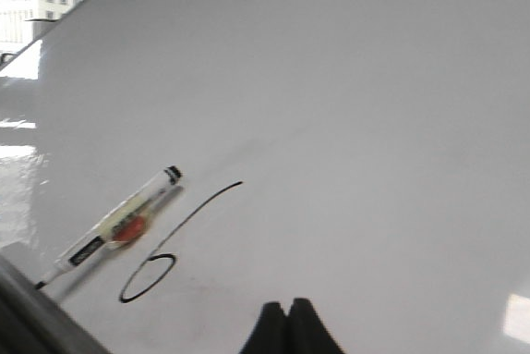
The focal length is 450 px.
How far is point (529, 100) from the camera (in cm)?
30.9
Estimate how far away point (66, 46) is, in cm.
77.6
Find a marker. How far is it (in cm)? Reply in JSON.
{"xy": [122, 225], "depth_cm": 36.9}
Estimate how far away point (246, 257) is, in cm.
32.3
